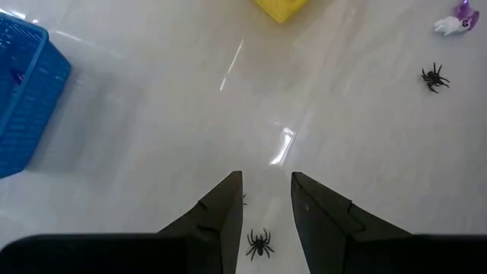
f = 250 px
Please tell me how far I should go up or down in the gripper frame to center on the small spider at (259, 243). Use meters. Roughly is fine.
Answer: Down by 0.14 meters.
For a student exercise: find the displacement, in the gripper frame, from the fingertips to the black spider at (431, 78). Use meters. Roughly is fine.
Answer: Right by 0.21 meters, then up by 0.03 meters, then forward by 0.20 meters.
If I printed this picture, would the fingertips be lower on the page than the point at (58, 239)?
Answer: No.
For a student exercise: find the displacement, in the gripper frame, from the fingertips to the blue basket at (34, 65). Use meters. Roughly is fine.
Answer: Left by 0.19 meters, then up by 0.04 meters, then forward by 0.12 meters.
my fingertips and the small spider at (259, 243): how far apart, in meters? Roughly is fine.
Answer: About 0.18 meters.
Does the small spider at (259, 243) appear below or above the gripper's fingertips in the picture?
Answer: Below.
